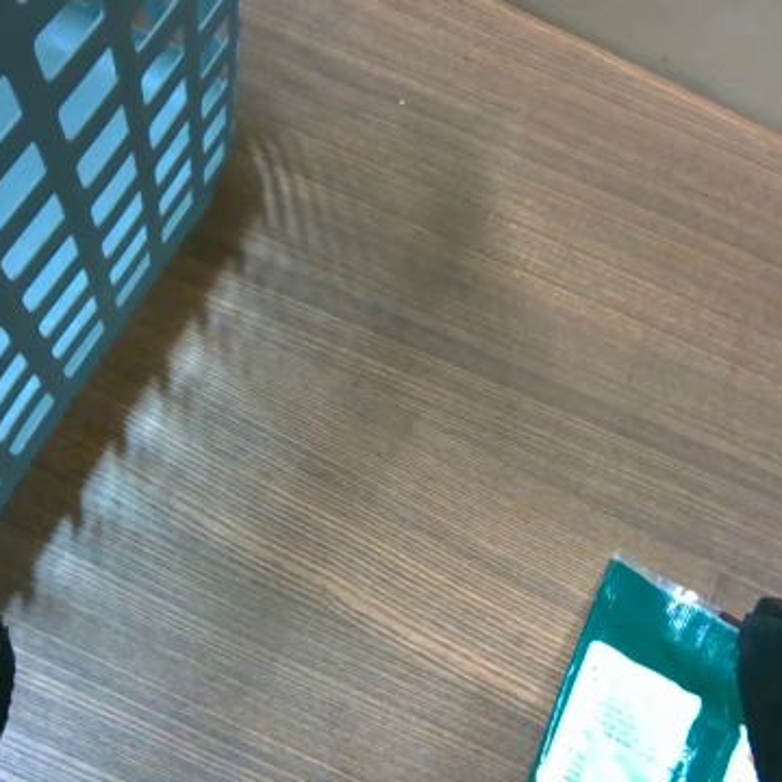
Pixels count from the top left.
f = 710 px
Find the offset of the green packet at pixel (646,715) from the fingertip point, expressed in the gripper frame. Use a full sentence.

The displacement from the fingertips to the green packet at pixel (646,715) in the end-effector frame is 11.5 centimetres right, 18.5 centimetres down and 13.9 centimetres forward.

